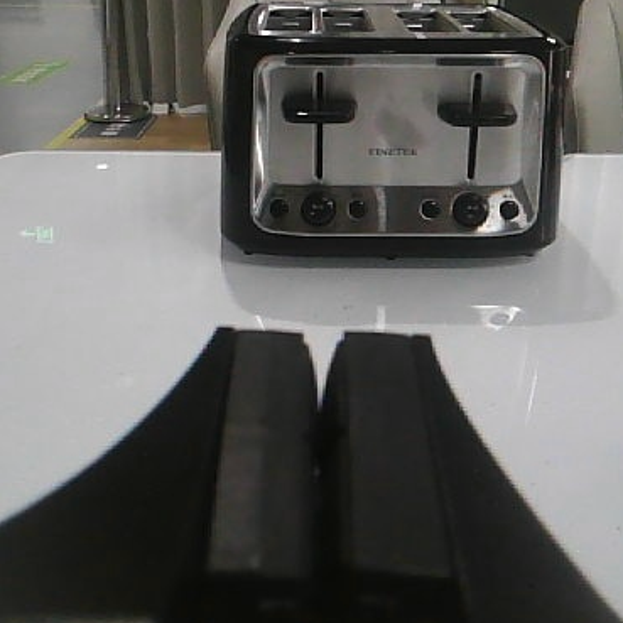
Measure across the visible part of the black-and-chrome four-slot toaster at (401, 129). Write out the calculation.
Physical size: about 25.0 cm
Opposite edges: (224, 126), (560, 133)
Apparent size = sqrt((560 - 224)^2 + (133 - 126)^2) = 336 px
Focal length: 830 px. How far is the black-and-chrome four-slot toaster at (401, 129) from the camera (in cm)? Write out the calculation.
Distance = focal length * physical size / apparent size = 830 * 25.0 / 336 = 61.8 cm
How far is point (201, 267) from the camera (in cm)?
63.6
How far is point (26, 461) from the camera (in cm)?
41.5
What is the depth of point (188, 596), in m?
0.067
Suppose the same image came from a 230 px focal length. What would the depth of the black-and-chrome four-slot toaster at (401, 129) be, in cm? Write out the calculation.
Distance = focal length * physical size / apparent size = 230 * 25.0 / 336 = 17.1 cm
